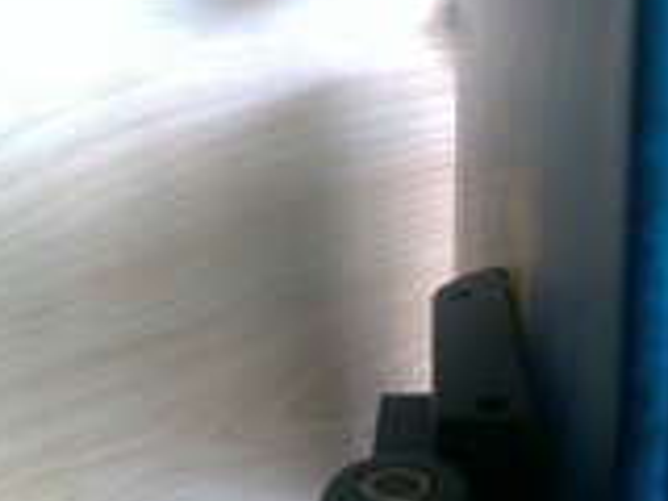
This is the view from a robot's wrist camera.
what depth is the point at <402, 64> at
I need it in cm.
38.0
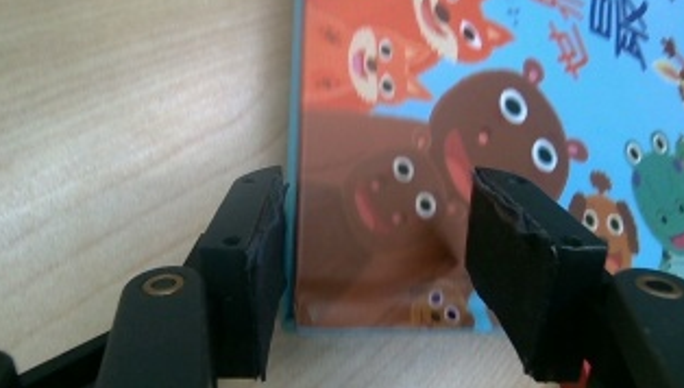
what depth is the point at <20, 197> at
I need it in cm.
9.6
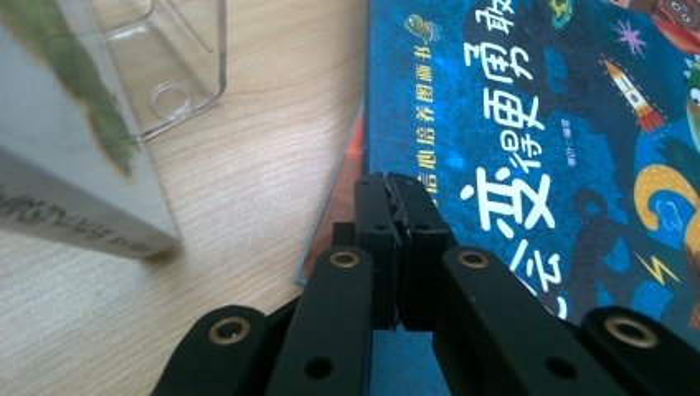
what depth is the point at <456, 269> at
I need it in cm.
7.0
